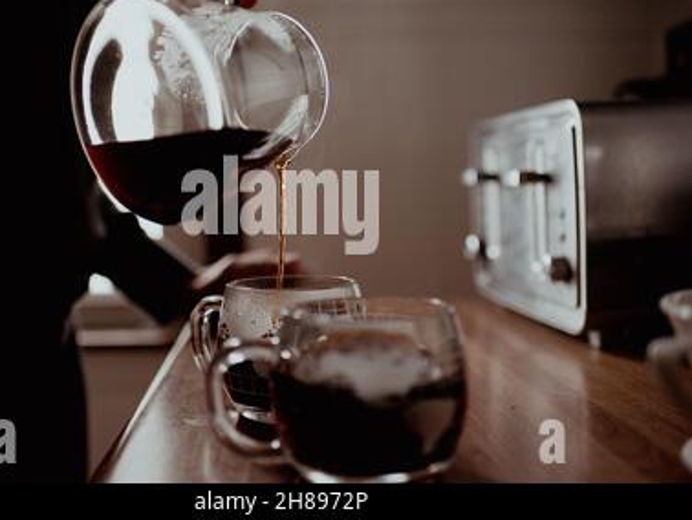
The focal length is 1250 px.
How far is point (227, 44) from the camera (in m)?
0.68
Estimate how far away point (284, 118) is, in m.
0.70
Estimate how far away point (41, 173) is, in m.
0.92
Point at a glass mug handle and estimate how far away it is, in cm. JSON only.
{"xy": [220, 401], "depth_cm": 61.6}
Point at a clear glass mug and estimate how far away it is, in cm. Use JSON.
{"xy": [356, 390], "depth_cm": 59.5}
